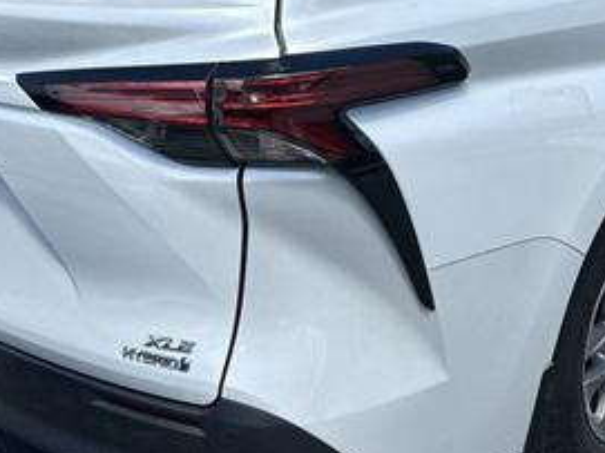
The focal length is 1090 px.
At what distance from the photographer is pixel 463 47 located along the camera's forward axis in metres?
2.07

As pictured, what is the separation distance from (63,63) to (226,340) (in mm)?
588

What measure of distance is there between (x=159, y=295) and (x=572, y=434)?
109cm

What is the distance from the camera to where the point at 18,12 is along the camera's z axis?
209 cm

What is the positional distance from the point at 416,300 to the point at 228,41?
596 millimetres

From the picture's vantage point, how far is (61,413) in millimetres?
2243

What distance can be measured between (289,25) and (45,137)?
1.71ft

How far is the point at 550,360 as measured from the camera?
2.36 m

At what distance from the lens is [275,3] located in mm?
1881

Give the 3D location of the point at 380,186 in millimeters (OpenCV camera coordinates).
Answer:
(139, -72, 1931)

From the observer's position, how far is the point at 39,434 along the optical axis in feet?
7.62

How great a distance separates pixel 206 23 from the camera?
74.5 inches

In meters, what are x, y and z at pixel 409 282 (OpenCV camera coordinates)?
(0.20, 0.10, 2.02)

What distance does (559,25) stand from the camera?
2.28 m

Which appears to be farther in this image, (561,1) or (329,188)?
(561,1)

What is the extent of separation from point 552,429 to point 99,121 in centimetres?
127

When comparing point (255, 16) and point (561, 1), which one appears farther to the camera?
point (561, 1)

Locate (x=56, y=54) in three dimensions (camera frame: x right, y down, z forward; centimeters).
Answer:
(-45, -32, 203)

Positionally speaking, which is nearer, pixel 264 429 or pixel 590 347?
pixel 264 429

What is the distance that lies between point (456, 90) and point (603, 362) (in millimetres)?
993

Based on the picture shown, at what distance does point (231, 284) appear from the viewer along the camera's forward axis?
6.44ft
